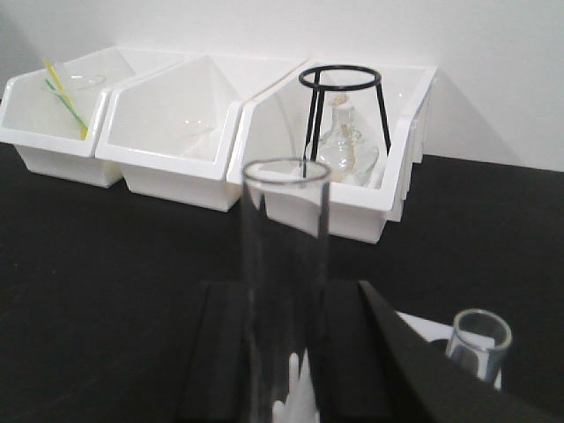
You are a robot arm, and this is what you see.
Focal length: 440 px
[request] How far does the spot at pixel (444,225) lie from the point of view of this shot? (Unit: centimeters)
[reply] 42.8
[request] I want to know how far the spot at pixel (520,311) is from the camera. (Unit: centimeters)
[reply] 33.1
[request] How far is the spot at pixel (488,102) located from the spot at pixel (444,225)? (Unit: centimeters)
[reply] 17.9
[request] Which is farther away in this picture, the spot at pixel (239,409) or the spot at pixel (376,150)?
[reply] spot at pixel (376,150)
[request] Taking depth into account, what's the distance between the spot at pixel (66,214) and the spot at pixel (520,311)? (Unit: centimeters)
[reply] 43.8
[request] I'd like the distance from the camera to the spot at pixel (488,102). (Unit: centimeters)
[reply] 51.1
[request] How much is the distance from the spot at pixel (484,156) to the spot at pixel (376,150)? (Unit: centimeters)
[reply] 16.2
